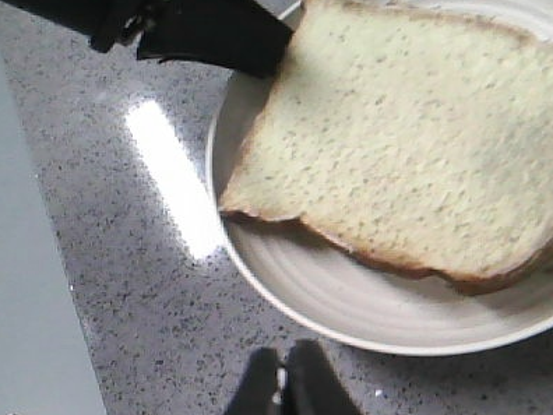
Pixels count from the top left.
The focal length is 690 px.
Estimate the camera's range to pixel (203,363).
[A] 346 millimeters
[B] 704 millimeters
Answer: [A] 346 millimeters
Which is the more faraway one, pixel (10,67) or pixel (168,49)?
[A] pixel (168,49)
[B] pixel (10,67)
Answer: [B] pixel (10,67)
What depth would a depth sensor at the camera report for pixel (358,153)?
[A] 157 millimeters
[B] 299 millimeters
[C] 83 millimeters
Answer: [B] 299 millimeters
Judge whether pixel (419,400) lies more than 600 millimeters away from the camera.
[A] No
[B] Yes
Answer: [A] No
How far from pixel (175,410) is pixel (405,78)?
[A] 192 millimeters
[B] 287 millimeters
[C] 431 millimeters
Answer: [A] 192 millimeters
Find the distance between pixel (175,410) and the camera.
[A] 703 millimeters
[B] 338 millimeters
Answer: [B] 338 millimeters
